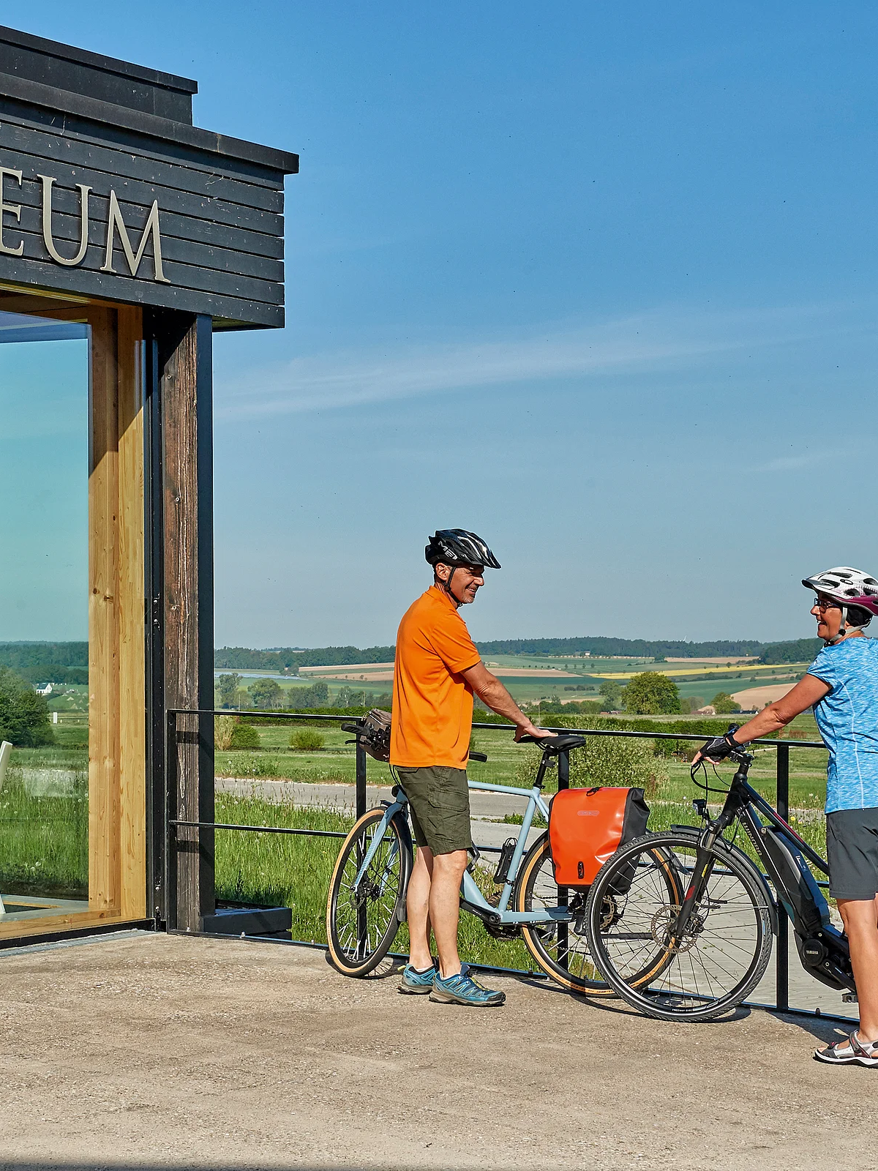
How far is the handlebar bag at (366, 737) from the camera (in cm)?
708.6
